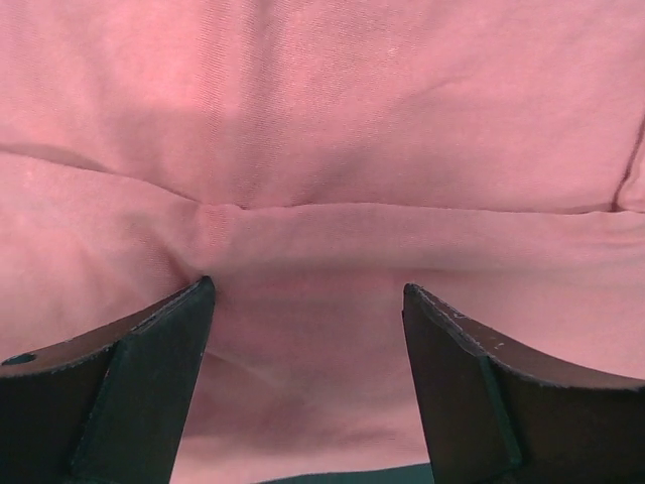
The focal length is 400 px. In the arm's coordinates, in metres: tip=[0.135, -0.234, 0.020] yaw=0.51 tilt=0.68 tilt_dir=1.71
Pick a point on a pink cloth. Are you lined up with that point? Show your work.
Pink cloth: at (318, 155)
Where the gripper would land if lowered vertically: (304, 289)
Gap right in the picture ~ 0.009 m
Gap up in the picture ~ 0.049 m
Picture right, in the arm's axes = (cos(yaw), sin(yaw)) = (cos(0.51), sin(0.51)) = (0.873, 0.488)
Picture up, in the arm's axes = (-sin(yaw), cos(yaw)) = (-0.488, 0.873)
Move = gap right * picture right + gap up * picture up = 0.009 * (0.873, 0.488) + 0.049 * (-0.488, 0.873) = (-0.016, 0.047) m
Goal = tip + move = (0.135, -0.234) + (-0.016, 0.047) = (0.119, -0.187) m
Length of the move = sqrt((-0.016)**2 + 0.047**2) = 0.050 m
Lined up (within 0.02 m)? 0.050 >= 0.02, so no
